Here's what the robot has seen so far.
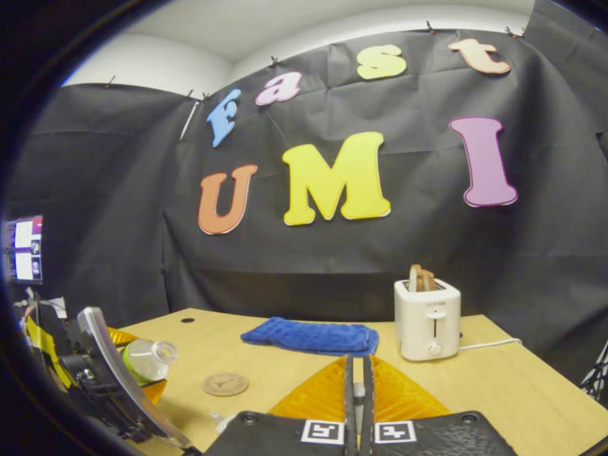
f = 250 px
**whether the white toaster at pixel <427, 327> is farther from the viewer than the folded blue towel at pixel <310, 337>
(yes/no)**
No

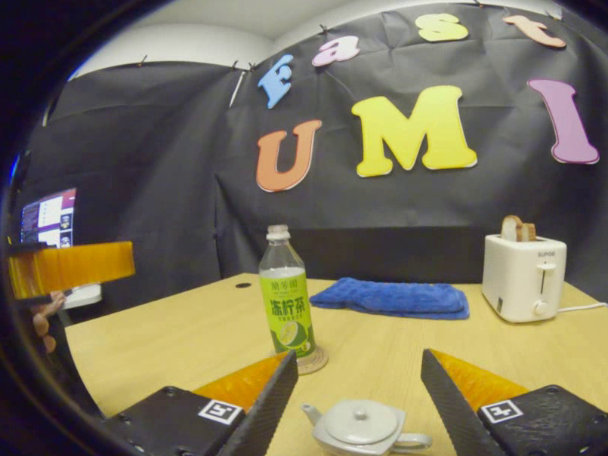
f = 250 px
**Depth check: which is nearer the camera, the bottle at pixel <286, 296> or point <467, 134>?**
The bottle at pixel <286, 296>

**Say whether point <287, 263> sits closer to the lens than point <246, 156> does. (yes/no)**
Yes

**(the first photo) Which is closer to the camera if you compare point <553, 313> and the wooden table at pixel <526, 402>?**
The wooden table at pixel <526, 402>

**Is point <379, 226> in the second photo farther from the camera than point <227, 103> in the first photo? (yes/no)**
No

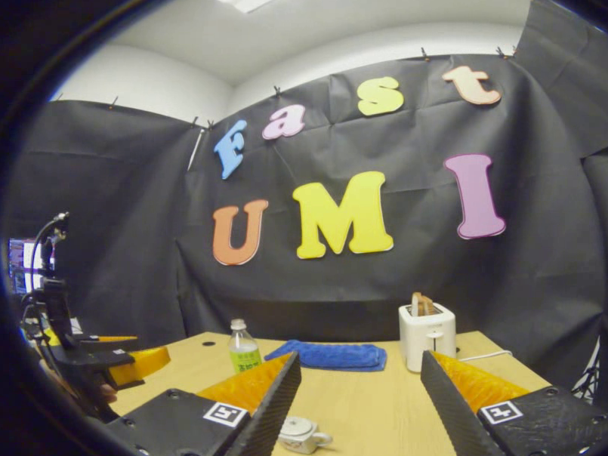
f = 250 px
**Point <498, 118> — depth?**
Approx. 54.3 centimetres

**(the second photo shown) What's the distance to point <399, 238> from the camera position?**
Approx. 59.1 centimetres

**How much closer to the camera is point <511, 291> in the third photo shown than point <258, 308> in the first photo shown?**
30.7 centimetres

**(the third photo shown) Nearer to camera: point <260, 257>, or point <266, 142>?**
Point <260, 257>

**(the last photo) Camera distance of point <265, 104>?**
Approx. 122.6 centimetres

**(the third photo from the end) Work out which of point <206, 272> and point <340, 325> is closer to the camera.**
Point <340, 325>

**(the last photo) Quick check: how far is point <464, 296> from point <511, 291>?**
Approx. 15.1 centimetres

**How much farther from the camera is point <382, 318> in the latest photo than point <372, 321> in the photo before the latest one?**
27.0 centimetres

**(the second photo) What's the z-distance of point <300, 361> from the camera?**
Approx. 27.9 centimetres

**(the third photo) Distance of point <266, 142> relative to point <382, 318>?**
Approx. 98.0 centimetres

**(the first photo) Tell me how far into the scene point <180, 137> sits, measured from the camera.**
Approx. 120.4 centimetres

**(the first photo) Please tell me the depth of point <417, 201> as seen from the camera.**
Approx. 58.1 centimetres

